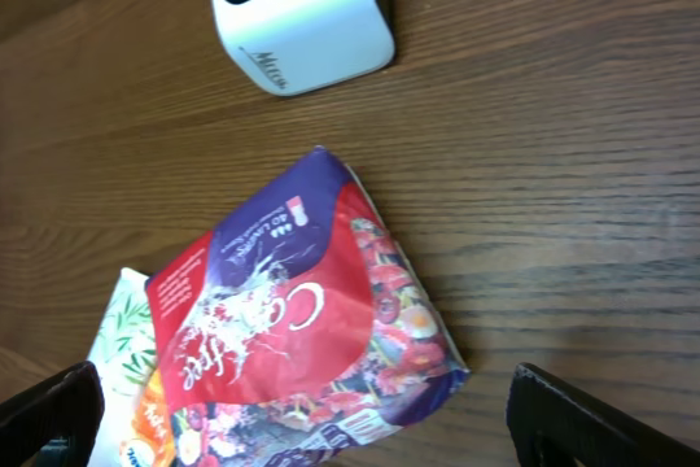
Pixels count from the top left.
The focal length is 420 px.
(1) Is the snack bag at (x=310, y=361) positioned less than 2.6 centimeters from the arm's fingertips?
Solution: Nope
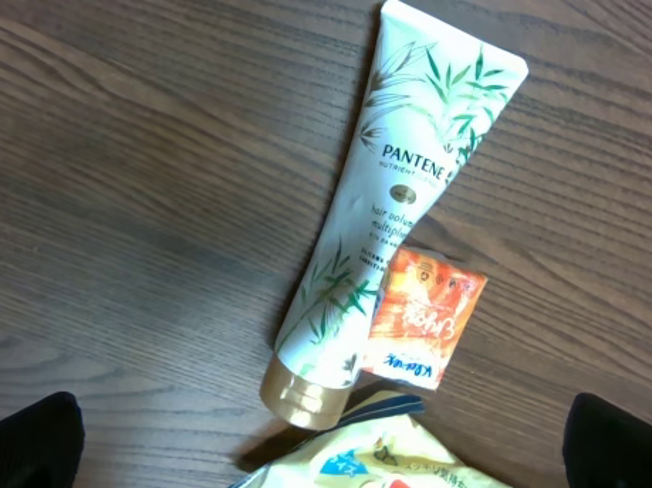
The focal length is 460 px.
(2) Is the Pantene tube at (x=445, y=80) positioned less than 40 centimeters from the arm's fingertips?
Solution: Yep
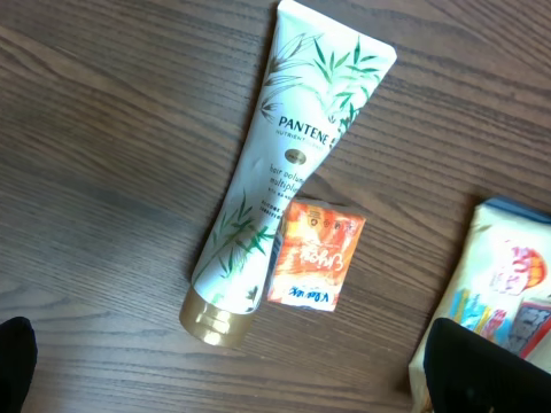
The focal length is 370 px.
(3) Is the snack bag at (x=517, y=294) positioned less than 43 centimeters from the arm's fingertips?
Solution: Yep
